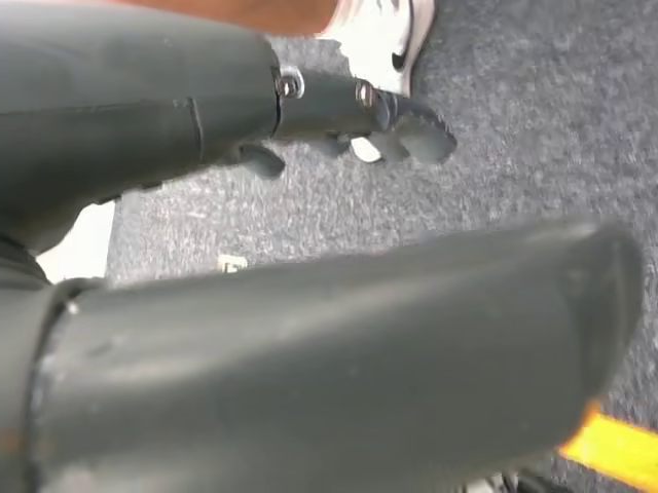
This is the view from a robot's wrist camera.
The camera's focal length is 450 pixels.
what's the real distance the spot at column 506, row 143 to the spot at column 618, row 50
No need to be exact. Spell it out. Ten centimetres
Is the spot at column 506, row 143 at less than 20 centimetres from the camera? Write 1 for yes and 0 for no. 0
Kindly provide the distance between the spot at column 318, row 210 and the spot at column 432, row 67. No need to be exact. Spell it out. Twenty centimetres
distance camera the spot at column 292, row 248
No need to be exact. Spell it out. Fifty-five centimetres
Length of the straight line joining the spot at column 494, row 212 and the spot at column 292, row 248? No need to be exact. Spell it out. Twenty-five centimetres
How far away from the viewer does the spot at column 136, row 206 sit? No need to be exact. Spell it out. Eighty-one centimetres
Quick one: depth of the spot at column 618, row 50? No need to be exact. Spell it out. Thirty-four centimetres
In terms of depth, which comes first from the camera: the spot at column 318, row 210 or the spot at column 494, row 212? The spot at column 494, row 212
